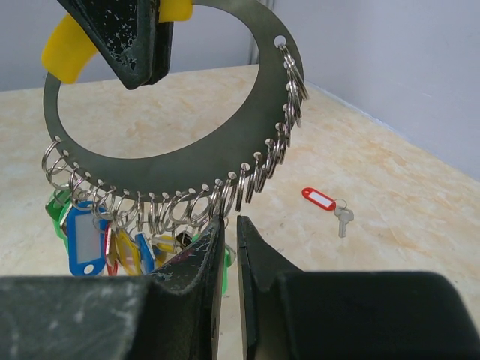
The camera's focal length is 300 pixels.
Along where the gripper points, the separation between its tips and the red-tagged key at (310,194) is 16.0 centimetres.
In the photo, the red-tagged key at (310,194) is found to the right of the gripper.
